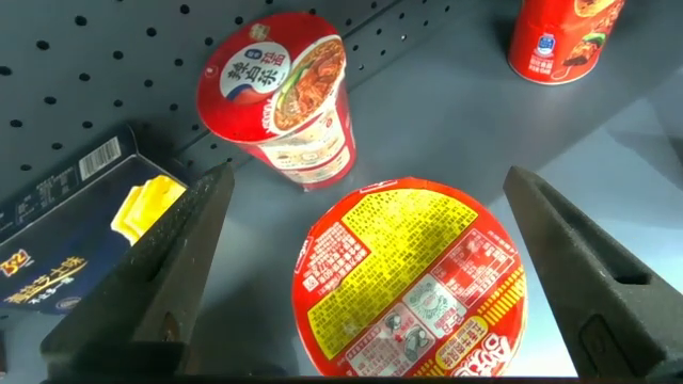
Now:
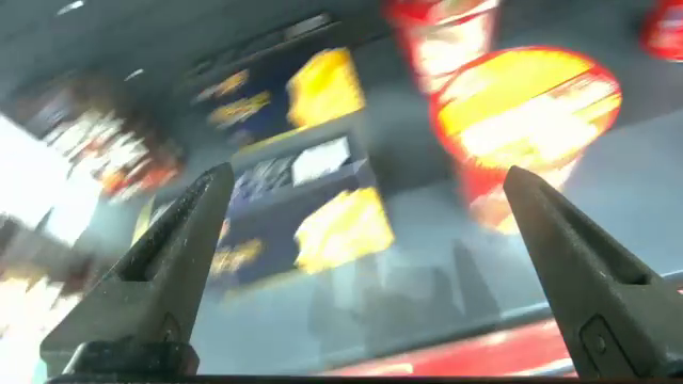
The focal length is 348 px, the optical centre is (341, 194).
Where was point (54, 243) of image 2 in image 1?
out of view
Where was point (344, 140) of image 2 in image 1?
[114, 141]
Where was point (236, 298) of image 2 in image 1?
hidden
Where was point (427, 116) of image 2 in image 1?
hidden
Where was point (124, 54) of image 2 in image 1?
out of view
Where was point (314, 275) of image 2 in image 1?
hidden
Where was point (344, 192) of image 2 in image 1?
[133, 187]
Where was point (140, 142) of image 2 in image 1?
out of view
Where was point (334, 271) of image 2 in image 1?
hidden
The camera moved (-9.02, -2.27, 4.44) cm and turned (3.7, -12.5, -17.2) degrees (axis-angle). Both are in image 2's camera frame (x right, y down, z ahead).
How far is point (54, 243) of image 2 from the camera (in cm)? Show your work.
Same point in image 1: out of view, so can't triangulate
Depth ~ 24.6 cm
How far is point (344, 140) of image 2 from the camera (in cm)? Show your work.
Same point in image 1: (114, 141)
Lens distortion: small
Without the rotation = (114, 141) rotated by (-3.7, 12.5, 17.2) degrees = (230, 121)
Shift in x = 230 - 344 = -114 px
Pixels from centre = 230 - 341 = -111 px
Depth = (focal length * move right - pixels from centre * move ahead) / shift = (348 * (-9.02) - (-111) * 4.44) / (-114) = (-3138.96 - (-492.84)) / (-114) = -2646.12 / (-114) = 23.2 cm
